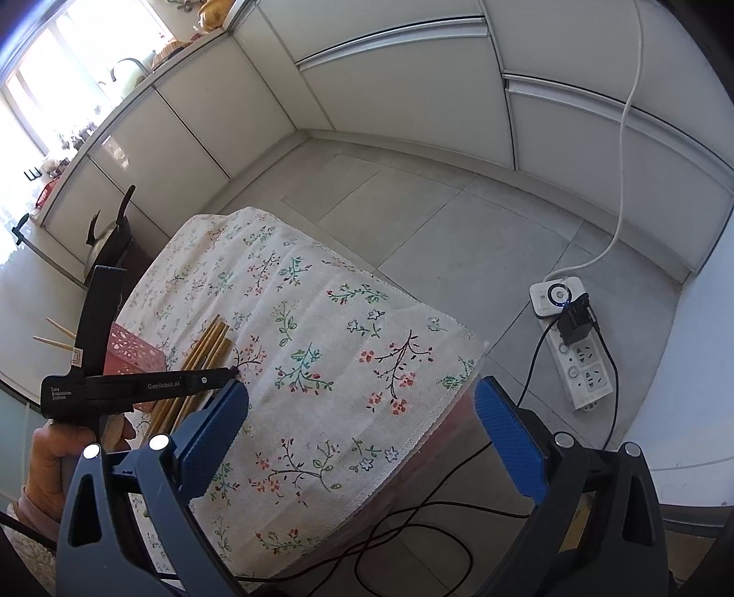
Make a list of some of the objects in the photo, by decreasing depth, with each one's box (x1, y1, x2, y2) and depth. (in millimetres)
- white plug adapter: [529, 276, 584, 318], 366 mm
- white power strip: [539, 317, 613, 410], 313 mm
- black power adapter: [557, 293, 595, 346], 290 mm
- wooden chopstick: [158, 322, 229, 434], 247 mm
- floral tablecloth: [118, 208, 484, 576], 201 mm

